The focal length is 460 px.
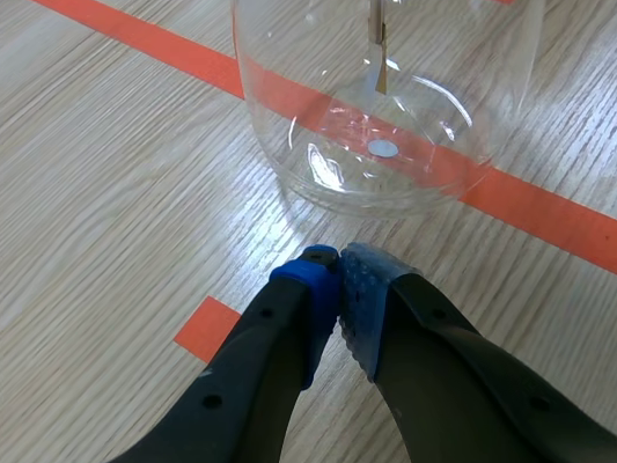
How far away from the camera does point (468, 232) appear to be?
0.528 feet

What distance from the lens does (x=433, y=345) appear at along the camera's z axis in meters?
0.084

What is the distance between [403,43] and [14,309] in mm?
203

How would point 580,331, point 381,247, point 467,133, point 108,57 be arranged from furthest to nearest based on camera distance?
point 108,57
point 467,133
point 381,247
point 580,331

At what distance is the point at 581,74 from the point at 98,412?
0.227 m

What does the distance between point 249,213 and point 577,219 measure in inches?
4.66

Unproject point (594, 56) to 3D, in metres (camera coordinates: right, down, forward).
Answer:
(0.122, -0.075, 0.196)

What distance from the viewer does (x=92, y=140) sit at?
0.217 meters

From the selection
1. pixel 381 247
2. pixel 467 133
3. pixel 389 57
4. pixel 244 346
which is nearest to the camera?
pixel 244 346

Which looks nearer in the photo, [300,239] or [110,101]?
[300,239]

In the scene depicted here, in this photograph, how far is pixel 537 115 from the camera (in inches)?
7.23

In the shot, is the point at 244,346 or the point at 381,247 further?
the point at 381,247

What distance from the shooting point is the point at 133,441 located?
14.0 cm

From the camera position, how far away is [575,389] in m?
0.129

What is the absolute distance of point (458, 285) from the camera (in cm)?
15.1

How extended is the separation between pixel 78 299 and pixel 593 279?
0.182 metres

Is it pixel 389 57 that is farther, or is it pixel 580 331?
pixel 389 57

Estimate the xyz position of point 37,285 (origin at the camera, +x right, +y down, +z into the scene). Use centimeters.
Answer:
(-10.8, 2.1, 17.8)

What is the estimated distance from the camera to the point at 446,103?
0.633ft

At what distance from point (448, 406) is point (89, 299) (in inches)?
5.55

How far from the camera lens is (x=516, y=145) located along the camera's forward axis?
177mm

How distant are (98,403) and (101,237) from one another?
2.66 inches

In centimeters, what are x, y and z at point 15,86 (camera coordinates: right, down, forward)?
(-16.2, -8.0, 25.0)
